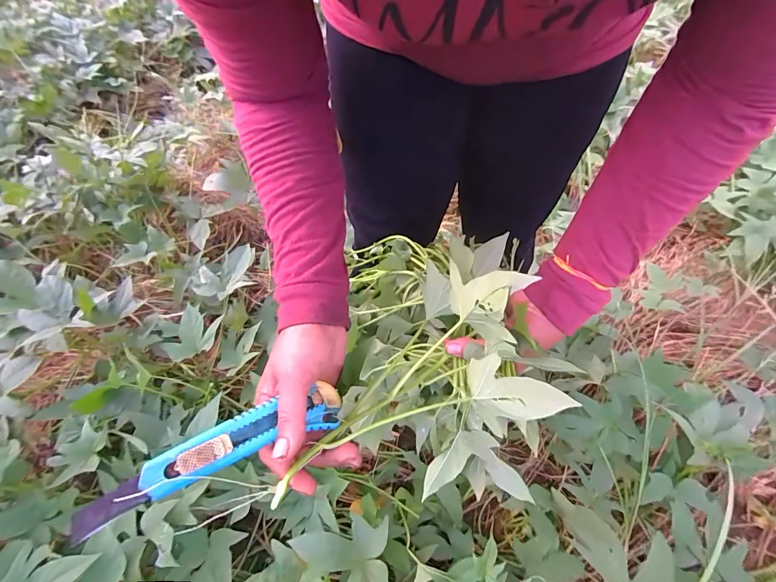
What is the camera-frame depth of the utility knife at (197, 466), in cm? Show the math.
Edges: (69, 525), (338, 405)
True size parallel to the image plane ≈ 21.6 cm
Size in the image = √((338 − 69)² + (525 − 405)²) = 295 px
Focal length ≈ 370 px
Depth = focal length × true size ÷ size in the image = 370 × 21.6 ÷ 295 = 27.1 cm
